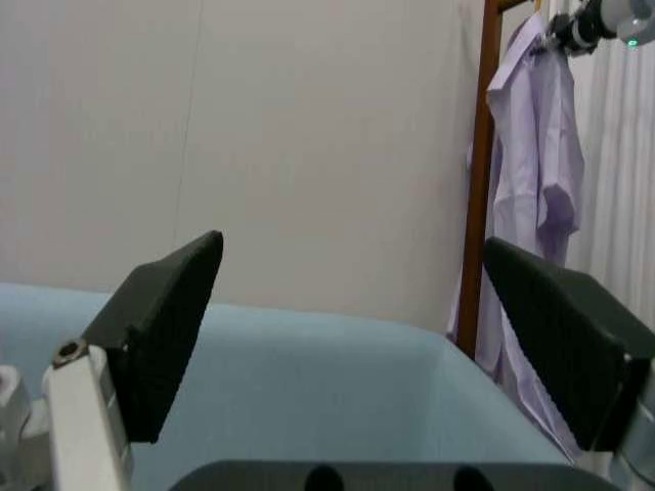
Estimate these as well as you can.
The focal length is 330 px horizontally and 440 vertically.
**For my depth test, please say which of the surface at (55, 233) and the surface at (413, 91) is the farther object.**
The farther one is the surface at (413, 91).

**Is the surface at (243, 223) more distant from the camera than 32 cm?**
Yes.

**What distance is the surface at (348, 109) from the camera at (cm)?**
76.5 cm or so.

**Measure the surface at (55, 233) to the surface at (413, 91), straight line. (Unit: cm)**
Around 79.1 cm, point to point.

